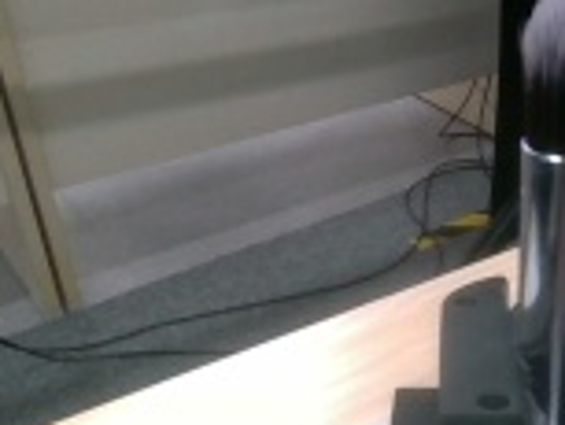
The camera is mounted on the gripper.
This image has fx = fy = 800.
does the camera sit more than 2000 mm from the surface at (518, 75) no
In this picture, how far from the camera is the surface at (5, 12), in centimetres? Depth: 129.8 cm.
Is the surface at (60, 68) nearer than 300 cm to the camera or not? yes
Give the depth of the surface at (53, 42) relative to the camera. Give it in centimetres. Close to 135.3 cm.
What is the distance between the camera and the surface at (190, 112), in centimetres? Roughly 151.1 cm from the viewpoint.
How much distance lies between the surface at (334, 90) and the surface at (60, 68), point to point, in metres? roughly 0.517 m
